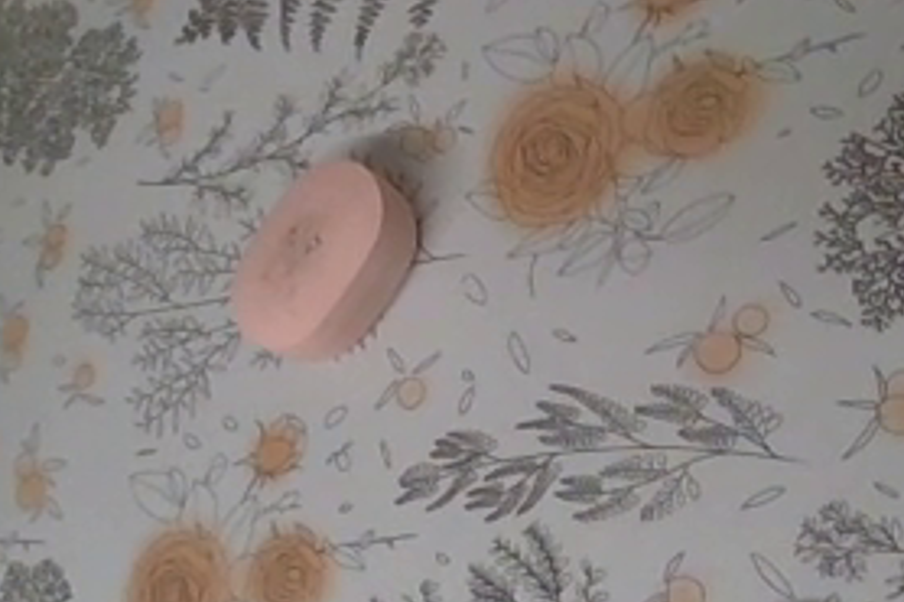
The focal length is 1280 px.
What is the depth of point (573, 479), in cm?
32.8
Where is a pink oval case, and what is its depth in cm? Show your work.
Position in the image: (320, 255)
Opposite edges: (265, 351), (388, 178)
Size in the image = sqrt((388 - 265)^2 + (351 - 178)^2) = 212 px
True size ≈ 5.9 cm
Distance from the camera = focal length * true size / size in the image = 1280 * 5.9 / 212 = 35.6 cm
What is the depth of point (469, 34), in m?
0.38
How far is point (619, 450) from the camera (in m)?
0.32
